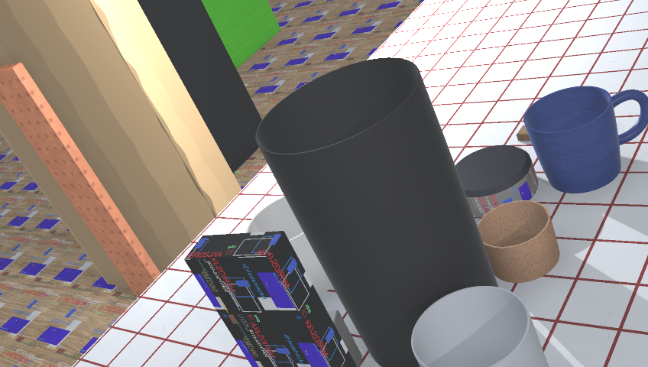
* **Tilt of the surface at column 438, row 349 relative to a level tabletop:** 90 deg
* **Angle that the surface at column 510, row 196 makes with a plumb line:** 0 deg
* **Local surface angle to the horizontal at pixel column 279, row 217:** 87 deg
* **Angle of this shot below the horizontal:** 28 deg
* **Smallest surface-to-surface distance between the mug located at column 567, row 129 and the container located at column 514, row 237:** 5.9 centimetres
